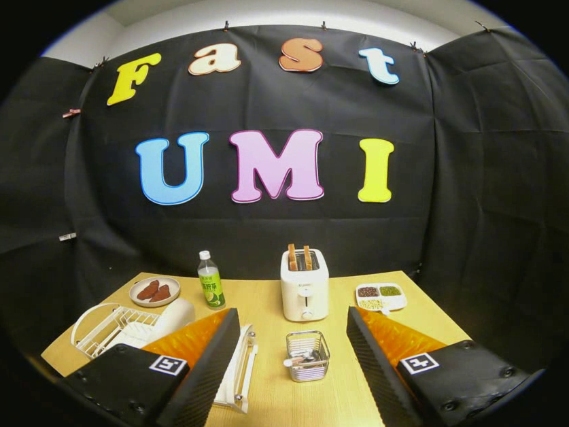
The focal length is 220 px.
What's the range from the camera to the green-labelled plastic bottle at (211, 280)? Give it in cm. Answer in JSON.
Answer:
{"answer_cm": 56.9}
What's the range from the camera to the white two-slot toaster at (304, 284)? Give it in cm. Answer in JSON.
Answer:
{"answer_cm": 50.2}
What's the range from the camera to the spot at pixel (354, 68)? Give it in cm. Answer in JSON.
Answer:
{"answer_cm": 73.8}
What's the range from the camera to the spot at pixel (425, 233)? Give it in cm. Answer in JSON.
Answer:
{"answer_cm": 92.1}
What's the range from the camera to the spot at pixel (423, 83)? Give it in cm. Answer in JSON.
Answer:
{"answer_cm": 76.6}
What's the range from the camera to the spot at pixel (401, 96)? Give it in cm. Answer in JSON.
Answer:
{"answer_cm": 77.8}
